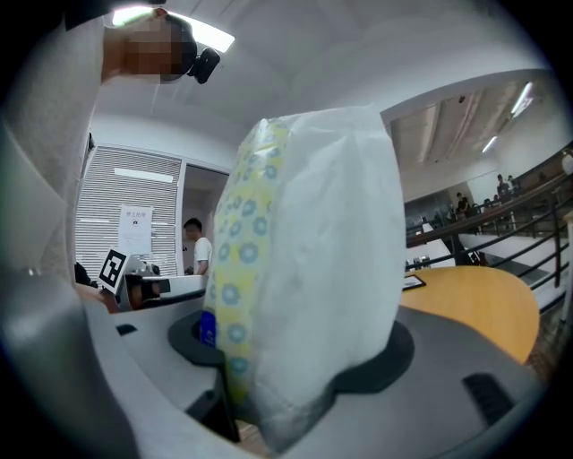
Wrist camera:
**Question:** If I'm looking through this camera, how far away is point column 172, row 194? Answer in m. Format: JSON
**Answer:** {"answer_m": 1.12}

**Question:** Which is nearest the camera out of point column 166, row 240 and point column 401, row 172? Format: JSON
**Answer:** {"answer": "point column 166, row 240"}

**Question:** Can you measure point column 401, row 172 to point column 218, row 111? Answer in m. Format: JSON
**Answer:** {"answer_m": 5.77}

